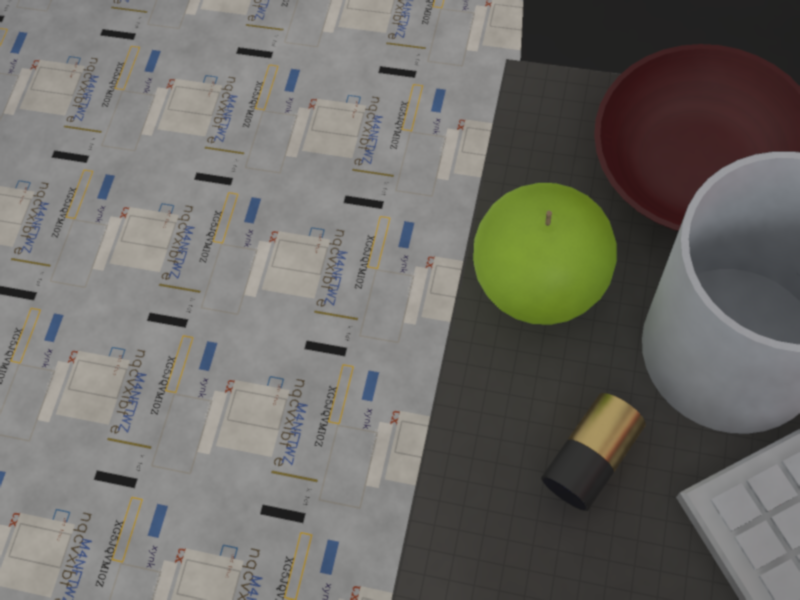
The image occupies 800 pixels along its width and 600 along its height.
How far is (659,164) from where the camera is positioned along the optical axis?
21.48 inches

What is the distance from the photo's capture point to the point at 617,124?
1.788 ft

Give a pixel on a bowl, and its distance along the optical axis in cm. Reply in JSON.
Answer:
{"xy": [691, 123], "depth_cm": 55.4}

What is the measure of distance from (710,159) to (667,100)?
4.1cm

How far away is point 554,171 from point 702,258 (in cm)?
9.7

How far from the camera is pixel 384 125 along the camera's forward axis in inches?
65.68

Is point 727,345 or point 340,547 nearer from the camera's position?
point 727,345

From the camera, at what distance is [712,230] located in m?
0.473

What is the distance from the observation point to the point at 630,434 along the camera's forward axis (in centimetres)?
47.1

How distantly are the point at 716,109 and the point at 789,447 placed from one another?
192 millimetres

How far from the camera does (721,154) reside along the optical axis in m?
0.545

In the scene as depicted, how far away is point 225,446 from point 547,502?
1.047m

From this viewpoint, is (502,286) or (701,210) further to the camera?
(502,286)

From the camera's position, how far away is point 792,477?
0.464m

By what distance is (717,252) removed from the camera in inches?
19.67

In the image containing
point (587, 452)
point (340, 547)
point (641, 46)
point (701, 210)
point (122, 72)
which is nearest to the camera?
point (701, 210)

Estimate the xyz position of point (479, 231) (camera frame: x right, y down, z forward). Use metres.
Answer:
(0.038, -0.033, 0.492)

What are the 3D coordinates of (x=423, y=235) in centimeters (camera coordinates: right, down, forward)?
(3.7, -10.0, 158.3)
